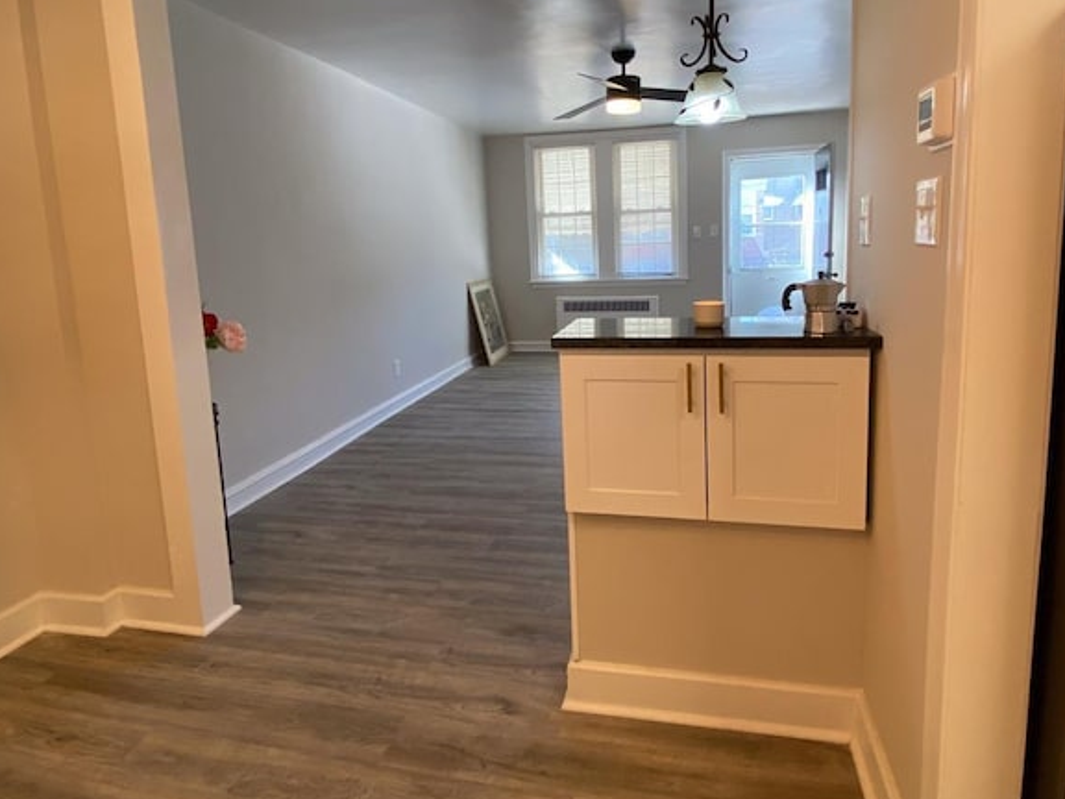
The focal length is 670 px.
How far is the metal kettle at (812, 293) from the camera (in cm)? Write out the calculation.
Edges: (781, 294), (842, 293)
Physical span ≈ 16.6 cm
Apparent span = √((842 − 781)² + (294 − 293)²) = 61 px
Distance from the camera = focal length × physical span / apparent span = 670 × 16.6 / 61 = 182.3 cm
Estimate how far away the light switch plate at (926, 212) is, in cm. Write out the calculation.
Edges: (927, 178), (926, 247)
Physical span ≈ 13.3 cm
Apparent span = √((927 − 926)² + (247 − 178)²) = 69 px
Distance from the camera = focal length × physical span / apparent span = 670 × 13.3 / 69 = 129.1 cm
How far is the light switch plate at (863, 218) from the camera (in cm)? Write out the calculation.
Edges: (864, 194), (864, 248)
Physical span ≈ 14.3 cm
Apparent span = 248 − 194 = 54 px
Distance from the camera = focal length × physical span / apparent span = 670 × 14.3 / 54 = 177.4 cm
